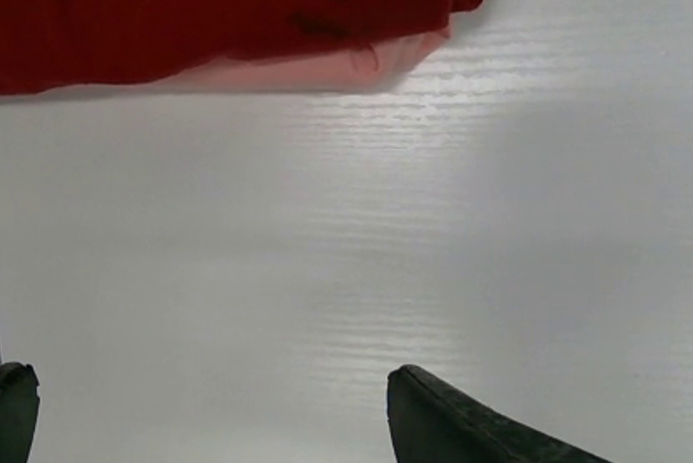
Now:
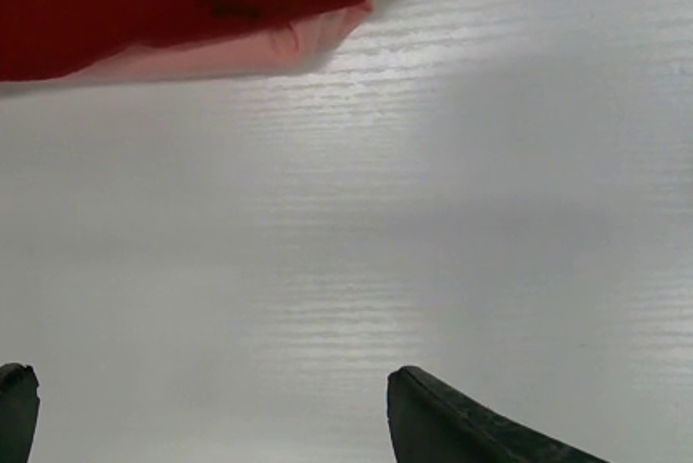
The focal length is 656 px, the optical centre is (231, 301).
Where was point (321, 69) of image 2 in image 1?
[395, 90]
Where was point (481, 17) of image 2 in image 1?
[555, 49]
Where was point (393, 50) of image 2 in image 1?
[466, 76]
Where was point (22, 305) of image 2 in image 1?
[84, 298]
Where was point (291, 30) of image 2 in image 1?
[372, 51]
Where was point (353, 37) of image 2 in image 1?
[429, 61]
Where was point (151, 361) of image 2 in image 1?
[204, 362]
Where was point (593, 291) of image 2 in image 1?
[650, 321]
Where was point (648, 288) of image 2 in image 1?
out of view
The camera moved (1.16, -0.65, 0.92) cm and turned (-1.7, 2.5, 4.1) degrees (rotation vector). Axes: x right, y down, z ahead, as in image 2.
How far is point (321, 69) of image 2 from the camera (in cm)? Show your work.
In image 1: (395, 90)
Lens distortion: small
Corrected for the turn = (395, 90) rotated by (1.7, -2.5, -4.1) degrees = (350, 60)
Disparity in x = 350 - 321 = 29 px
Pixels from centre = 350 - 231 = 119 px
Depth = (focal length * move right - pixels from centre * move ahead) / disparity = (656 * 1.16 - 119 * 0.92) / 29 = (760.96 - 109.48) / 29 = 651.48 / 29 = 22.5 cm
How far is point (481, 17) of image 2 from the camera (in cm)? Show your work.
In image 1: (555, 49)
Lens distortion: small
Corrected for the turn = (555, 49) rotated by (1.7, -2.5, -4.1) degrees = (505, 10)
Disparity in x = 505 - 481 = 24 px
Pixels from centre = 505 - 231 = 274 px
Depth = (focal length * move right - pixels from centre * move ahead) / disparity = (656 * 1.16 - 274 * 0.92) / 24 = (760.96 - 252.08) / 24 = 508.88 / 24 = 21.2 cm
